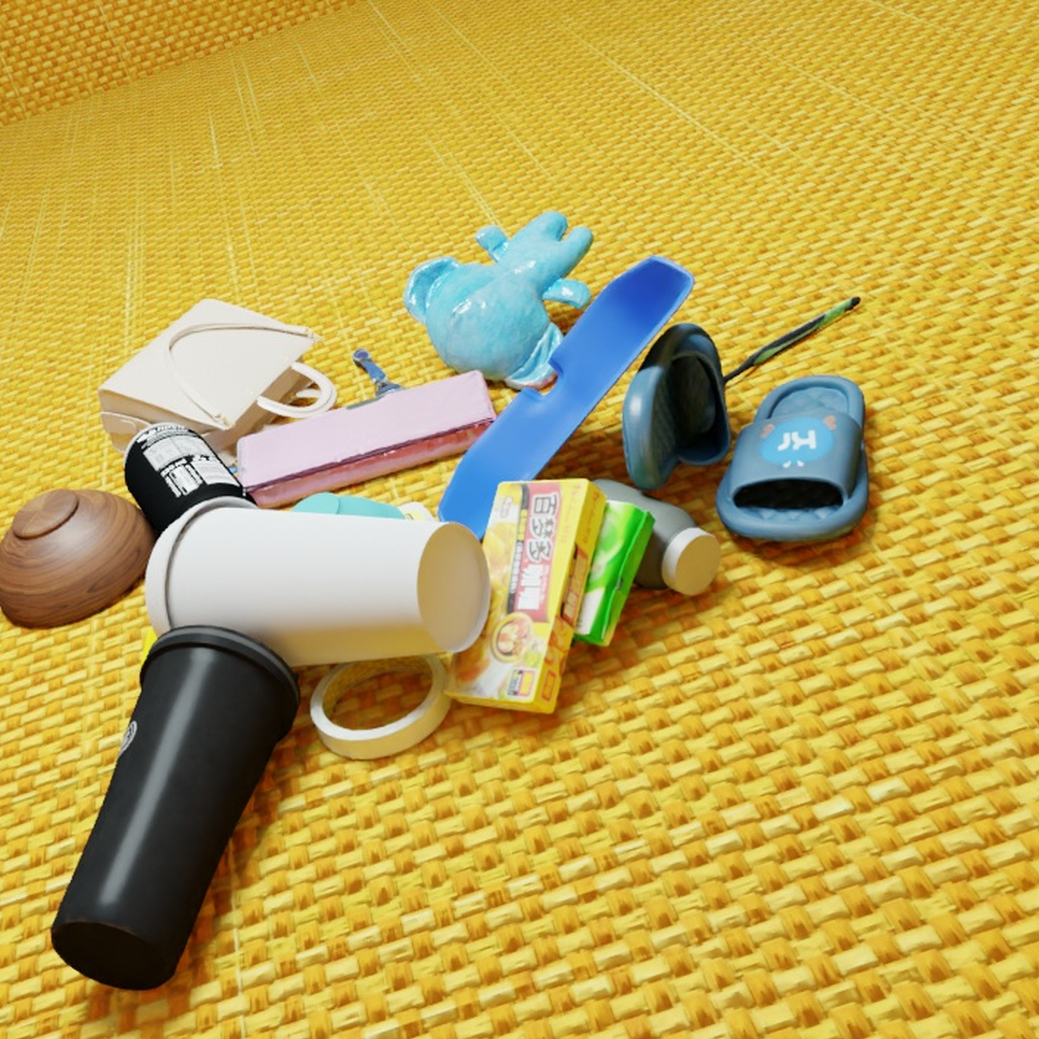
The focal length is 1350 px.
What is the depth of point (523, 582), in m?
0.863
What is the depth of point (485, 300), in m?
1.197
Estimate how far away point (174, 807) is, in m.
0.768
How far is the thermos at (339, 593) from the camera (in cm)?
90.7
